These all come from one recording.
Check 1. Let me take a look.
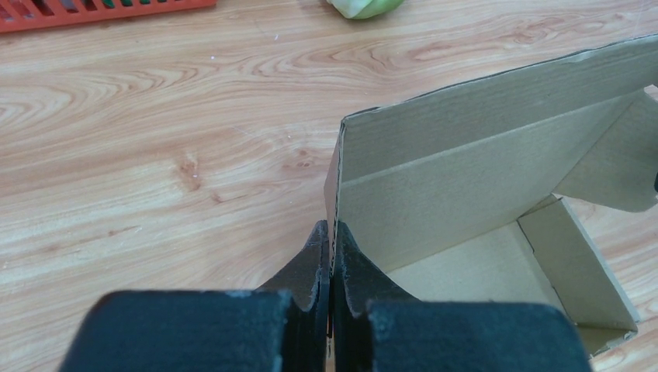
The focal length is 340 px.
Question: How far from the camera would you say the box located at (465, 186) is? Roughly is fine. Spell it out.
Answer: Seventeen centimetres

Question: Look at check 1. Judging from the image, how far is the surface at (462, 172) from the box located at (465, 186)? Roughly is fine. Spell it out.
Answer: Two centimetres

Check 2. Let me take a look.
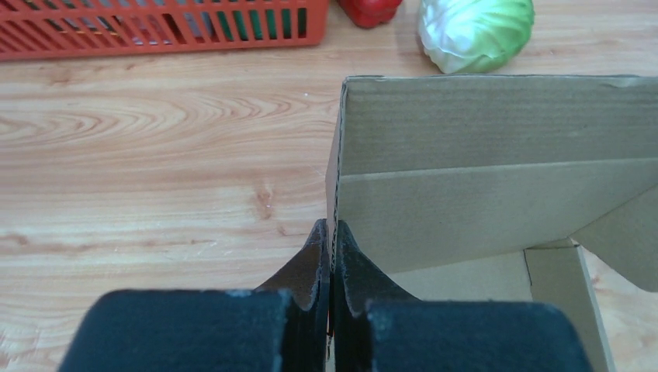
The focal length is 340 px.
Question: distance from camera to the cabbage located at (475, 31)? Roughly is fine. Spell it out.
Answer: Twenty-eight centimetres

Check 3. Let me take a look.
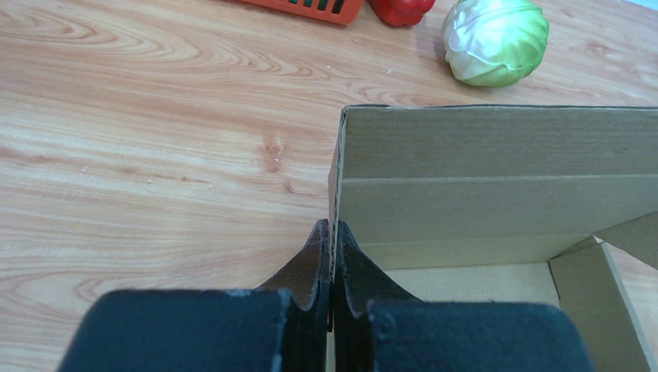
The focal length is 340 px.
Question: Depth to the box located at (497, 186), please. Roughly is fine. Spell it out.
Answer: Fifteen centimetres

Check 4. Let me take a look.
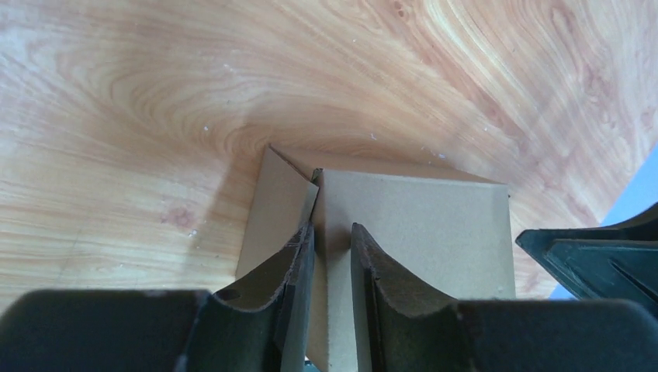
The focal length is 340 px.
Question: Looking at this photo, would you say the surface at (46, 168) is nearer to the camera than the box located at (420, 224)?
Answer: Yes

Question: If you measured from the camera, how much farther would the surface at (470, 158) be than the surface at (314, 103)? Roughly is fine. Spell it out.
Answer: Eleven centimetres

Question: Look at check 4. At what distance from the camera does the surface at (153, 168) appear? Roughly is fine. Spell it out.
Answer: Sixteen centimetres

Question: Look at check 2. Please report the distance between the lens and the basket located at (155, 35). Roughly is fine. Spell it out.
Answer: Thirty-two centimetres

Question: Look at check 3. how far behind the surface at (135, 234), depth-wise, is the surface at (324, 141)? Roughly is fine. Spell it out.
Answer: Seven centimetres

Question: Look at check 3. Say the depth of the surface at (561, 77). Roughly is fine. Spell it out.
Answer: Forty-one centimetres

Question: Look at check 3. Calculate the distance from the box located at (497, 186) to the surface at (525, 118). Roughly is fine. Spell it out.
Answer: Four centimetres

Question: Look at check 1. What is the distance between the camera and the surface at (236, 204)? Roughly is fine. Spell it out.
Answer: Twenty-six centimetres

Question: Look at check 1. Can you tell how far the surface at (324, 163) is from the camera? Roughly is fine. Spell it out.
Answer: Twenty-eight centimetres

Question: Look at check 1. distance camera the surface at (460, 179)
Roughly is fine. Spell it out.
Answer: Sixteen centimetres

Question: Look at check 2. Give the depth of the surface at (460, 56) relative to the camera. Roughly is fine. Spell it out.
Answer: Twenty-nine centimetres

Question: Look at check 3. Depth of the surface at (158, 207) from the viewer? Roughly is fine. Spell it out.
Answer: Twenty-three centimetres

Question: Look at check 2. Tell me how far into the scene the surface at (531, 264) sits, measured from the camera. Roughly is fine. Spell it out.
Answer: Twenty-five centimetres

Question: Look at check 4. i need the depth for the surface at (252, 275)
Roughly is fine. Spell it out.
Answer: Nine centimetres

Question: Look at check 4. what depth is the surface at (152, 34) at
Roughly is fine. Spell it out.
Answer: Thirteen centimetres

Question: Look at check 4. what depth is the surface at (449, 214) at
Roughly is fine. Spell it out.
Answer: Nineteen centimetres

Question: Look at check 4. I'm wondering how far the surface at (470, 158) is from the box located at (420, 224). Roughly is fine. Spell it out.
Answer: Fifteen centimetres

